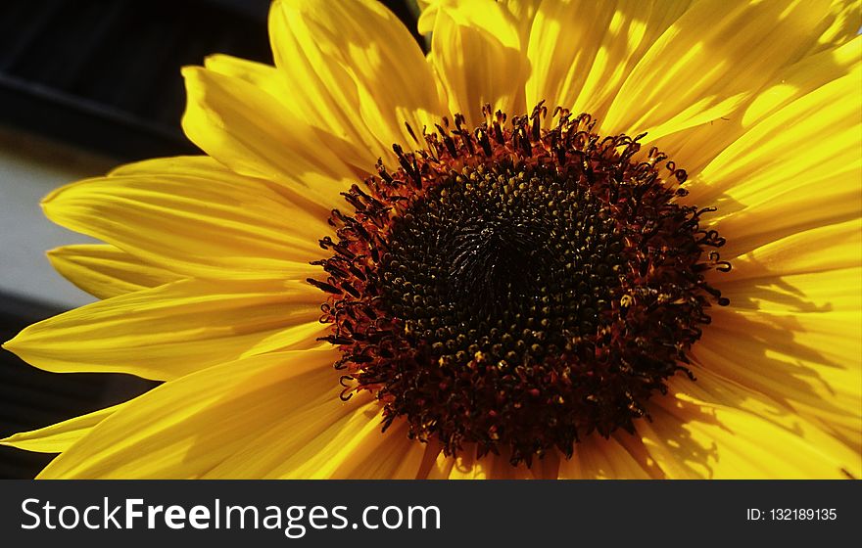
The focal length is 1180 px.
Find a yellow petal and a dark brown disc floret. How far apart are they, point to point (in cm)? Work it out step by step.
Yellow petal: at (198, 419), depth ~ 24.4 cm
Dark brown disc floret: at (517, 284), depth ~ 23.6 cm
Difference in the image plane ~ 7.1 cm
Depth difference = 24.4 - 23.6 = 0.8 cm
Straight-line distance = sqrt(difference in the image plane**2 + depth difference**2) = sqrt(7.1**2 + 0.8**2) = 7.1 cm
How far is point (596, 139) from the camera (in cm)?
24.8
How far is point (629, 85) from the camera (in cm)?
24.7
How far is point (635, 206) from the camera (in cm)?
24.3
